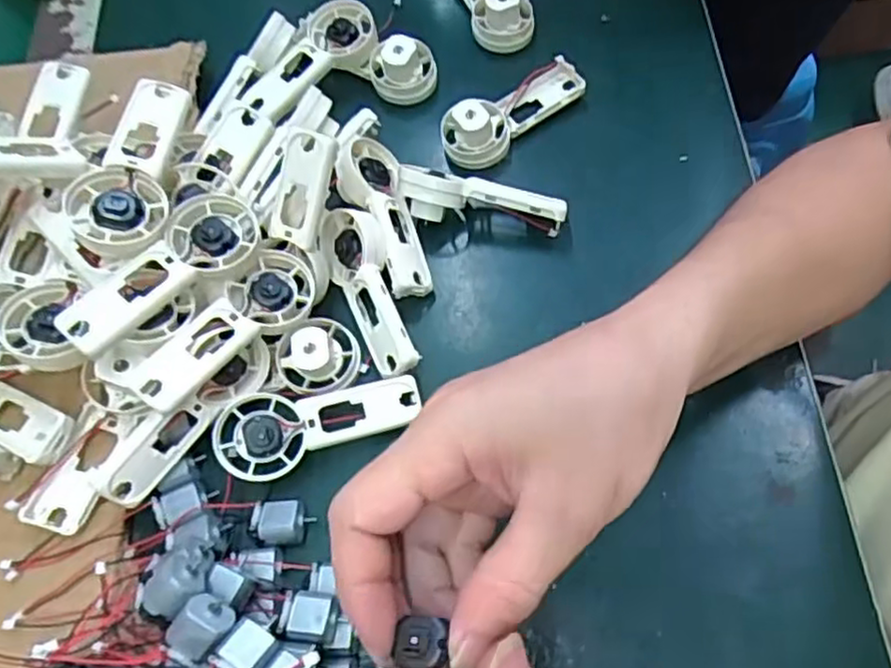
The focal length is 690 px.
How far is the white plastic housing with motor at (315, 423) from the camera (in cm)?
33.1
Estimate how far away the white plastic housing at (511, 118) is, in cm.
41.1
